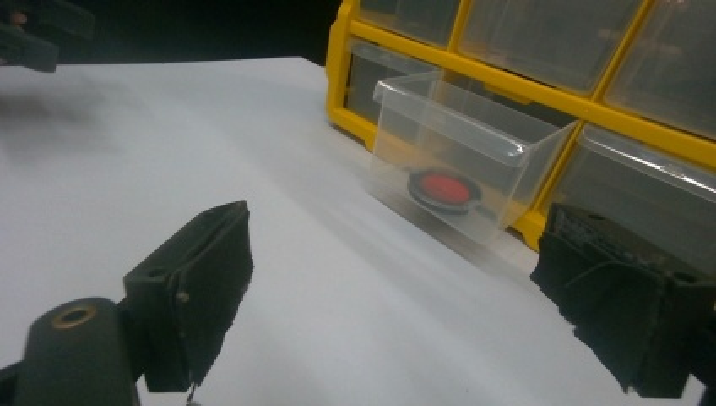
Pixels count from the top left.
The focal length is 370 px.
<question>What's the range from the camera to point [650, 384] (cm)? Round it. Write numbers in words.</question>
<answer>Seven centimetres.</answer>
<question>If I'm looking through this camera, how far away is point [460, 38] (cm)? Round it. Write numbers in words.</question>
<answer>Thirty-one centimetres.</answer>
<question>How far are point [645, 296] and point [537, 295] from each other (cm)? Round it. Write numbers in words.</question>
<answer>Twenty-one centimetres.</answer>
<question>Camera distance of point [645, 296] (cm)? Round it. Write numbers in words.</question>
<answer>Six centimetres.</answer>
